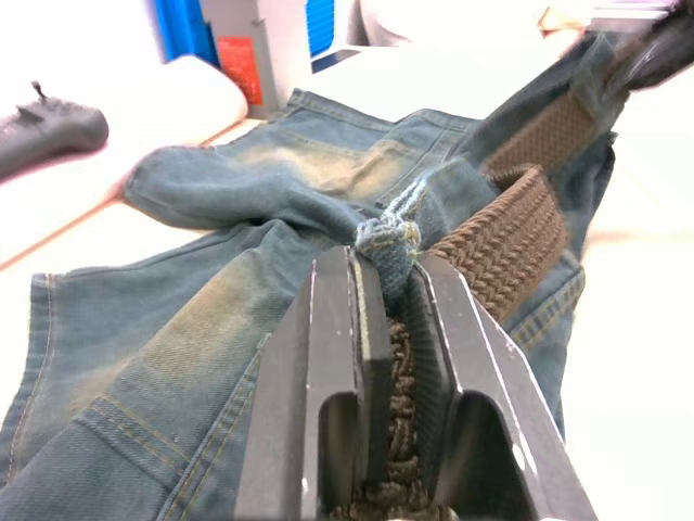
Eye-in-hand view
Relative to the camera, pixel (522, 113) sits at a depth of 23.1 cm.
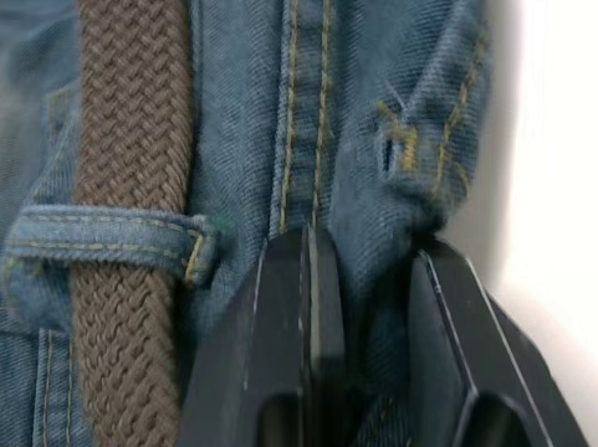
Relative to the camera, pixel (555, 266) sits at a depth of 8.9 cm.
